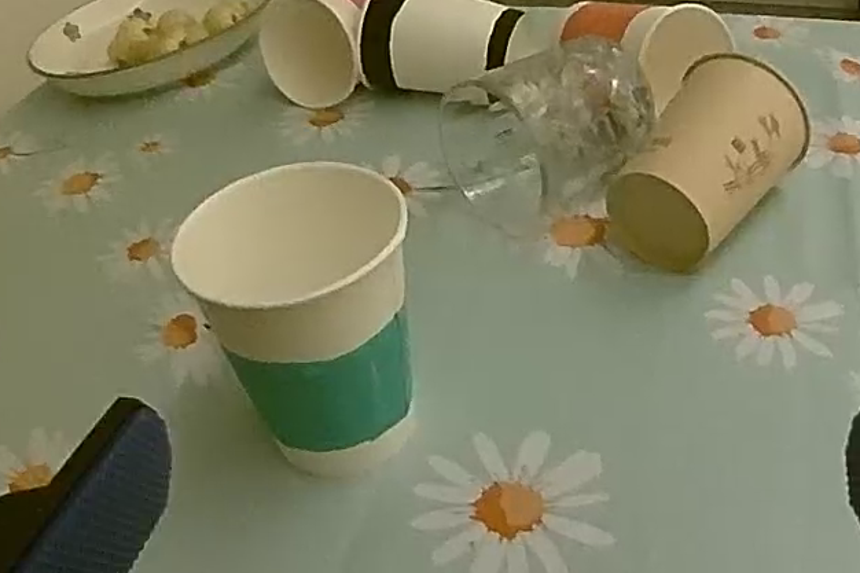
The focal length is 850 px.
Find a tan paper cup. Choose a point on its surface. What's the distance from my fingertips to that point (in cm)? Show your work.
Where the fingertips would meet: at (509, 407), depth ≈ 12.9 cm
Tan paper cup: at (730, 135), depth ≈ 34.7 cm
Forward = object depth − fingertip depth = 34.7 − 12.9 = 21.8 cm
Right of the fingertips ≈ 9.5 cm
Down from the fingertips ≈ -5.3 cm
Straight-line distance = √(forward² + right² + down²) = √(21.8² + 9.5² + (-5.3)²) = 24.4 cm
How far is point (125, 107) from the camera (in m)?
0.56
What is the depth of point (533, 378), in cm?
31.3
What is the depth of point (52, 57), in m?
0.59
